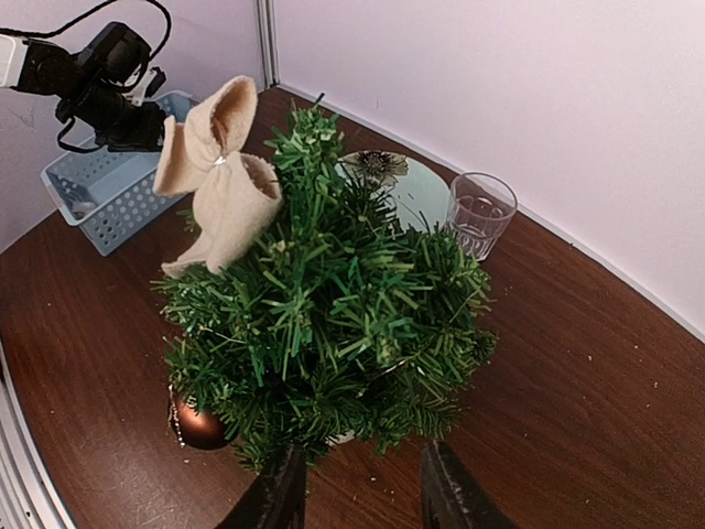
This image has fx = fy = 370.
- Please identify which of point 155,255 and point 556,429 is nearest the camera.
- Point 556,429.
- Straight-line distance, point 58,205 to point 108,90?
- Around 6.8in.
- Judging from the image, how far is point 291,64 from point 267,290?
- Around 29.6in.
- Is point 306,414 out past 4in from the camera?
- Yes.
- What depth would a depth sensor at the camera report for point 291,64?
- Around 28.8in.
- Give me the range from the camera to point 108,90.
- Around 14.0in.
- Say how far point 556,429 is from point 155,255.
- Around 21.2in.
- Tell me if point 58,205 is farther away than point 267,290.
- Yes.
